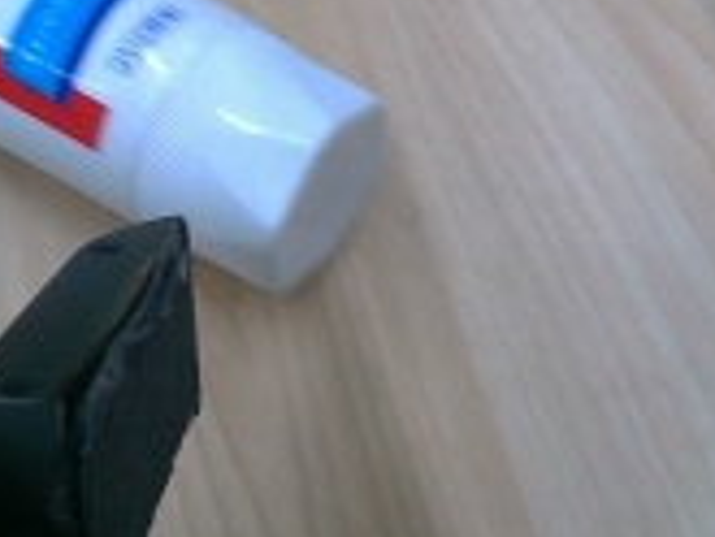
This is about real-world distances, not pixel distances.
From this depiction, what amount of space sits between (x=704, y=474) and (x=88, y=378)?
0.414 feet

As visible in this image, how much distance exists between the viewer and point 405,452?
0.163 metres

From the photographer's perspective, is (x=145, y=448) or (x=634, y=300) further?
(x=634, y=300)

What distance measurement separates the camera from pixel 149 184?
0.147 m

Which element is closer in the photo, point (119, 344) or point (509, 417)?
point (119, 344)

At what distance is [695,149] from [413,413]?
3.14 inches

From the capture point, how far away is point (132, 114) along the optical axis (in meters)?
0.145

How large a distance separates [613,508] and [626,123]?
0.077m

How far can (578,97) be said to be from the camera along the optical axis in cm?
19.0

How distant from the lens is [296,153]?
140mm

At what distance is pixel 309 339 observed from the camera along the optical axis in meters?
0.170

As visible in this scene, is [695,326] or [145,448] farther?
[695,326]

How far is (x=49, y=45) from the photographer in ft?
0.488

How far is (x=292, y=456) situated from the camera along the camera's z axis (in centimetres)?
16.2

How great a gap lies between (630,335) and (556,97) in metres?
0.052

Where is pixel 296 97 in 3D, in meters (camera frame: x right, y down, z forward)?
(-0.009, -0.026, 0.143)

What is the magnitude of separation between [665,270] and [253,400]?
81 millimetres

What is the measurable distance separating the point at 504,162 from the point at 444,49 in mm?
28

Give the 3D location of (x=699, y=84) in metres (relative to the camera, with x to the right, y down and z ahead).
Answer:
(0.072, -0.039, 0.193)

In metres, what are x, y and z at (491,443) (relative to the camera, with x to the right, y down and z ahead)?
(0.024, 0.030, 0.164)

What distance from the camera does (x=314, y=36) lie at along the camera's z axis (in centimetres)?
19.3
